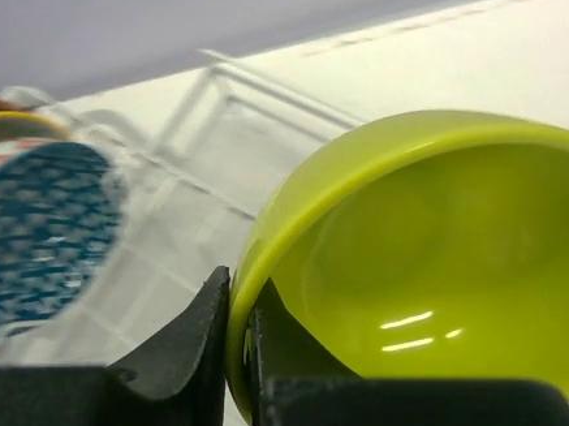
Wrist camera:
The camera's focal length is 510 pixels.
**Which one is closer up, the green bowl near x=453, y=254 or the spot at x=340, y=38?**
the green bowl near x=453, y=254

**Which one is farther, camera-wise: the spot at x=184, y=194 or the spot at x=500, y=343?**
the spot at x=184, y=194

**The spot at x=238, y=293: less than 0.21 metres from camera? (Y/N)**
Y

